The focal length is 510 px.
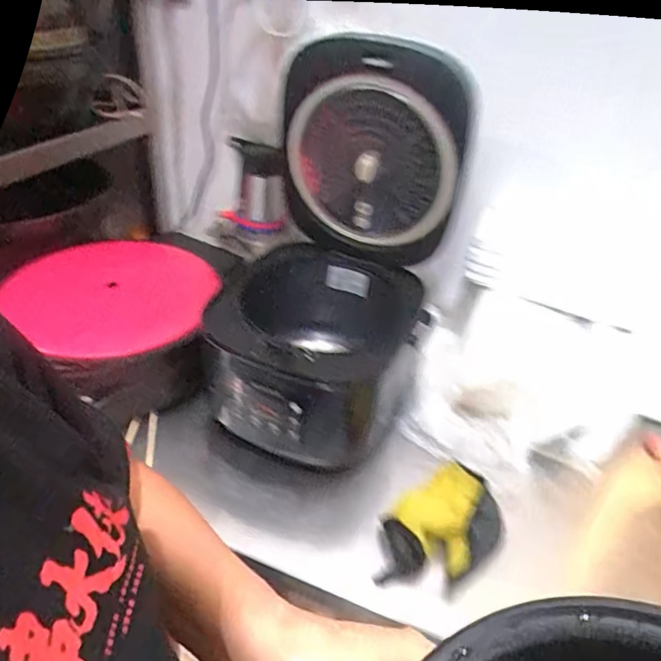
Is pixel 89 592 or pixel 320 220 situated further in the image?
pixel 320 220

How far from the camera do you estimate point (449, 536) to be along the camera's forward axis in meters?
0.587

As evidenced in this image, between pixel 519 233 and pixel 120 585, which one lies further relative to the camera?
pixel 519 233

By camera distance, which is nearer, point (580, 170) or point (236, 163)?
point (580, 170)

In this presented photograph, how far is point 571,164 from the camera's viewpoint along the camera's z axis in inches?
28.57

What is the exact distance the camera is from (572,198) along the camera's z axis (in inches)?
33.57

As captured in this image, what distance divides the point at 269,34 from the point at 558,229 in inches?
24.44

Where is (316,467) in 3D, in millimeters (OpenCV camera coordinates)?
(-18, 173, 642)

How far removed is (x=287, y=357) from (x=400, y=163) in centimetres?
29.6

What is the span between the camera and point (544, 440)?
2.388 feet

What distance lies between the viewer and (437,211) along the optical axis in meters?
0.706

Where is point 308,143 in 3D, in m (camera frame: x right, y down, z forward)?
(-0.030, -0.253, 0.692)

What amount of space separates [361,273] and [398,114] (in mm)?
233

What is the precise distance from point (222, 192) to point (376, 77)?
0.423 m

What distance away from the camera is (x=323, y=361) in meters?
0.589

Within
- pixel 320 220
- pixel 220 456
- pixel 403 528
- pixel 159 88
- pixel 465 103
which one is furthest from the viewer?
pixel 159 88

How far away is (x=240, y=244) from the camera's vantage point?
0.868m

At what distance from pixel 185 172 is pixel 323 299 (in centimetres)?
40.4

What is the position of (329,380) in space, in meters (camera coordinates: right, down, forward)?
(-0.001, 0.055, 0.567)

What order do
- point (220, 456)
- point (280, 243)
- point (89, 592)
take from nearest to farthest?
point (89, 592)
point (220, 456)
point (280, 243)

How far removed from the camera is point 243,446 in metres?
0.677

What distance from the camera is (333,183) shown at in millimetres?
710

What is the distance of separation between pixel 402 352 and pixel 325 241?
0.206 m
